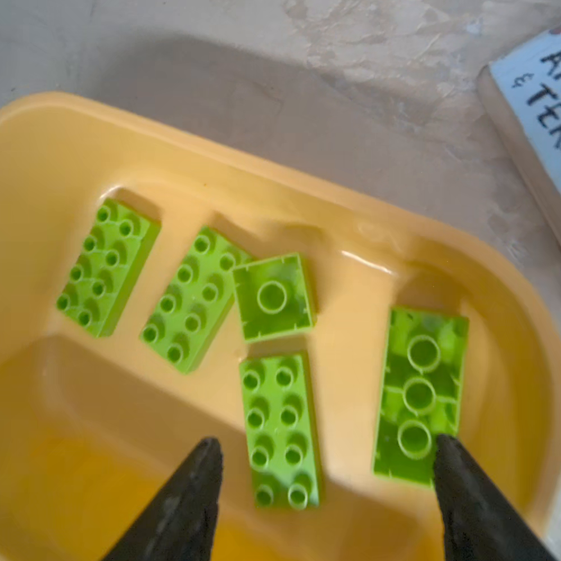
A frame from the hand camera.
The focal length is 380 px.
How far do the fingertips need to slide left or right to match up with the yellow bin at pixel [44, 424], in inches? left: 6.0 inches
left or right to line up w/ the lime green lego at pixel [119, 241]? left
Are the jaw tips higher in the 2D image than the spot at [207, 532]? yes
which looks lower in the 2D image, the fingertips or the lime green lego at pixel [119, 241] the fingertips
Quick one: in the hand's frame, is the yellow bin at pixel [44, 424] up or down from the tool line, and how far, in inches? down: 3.1 inches
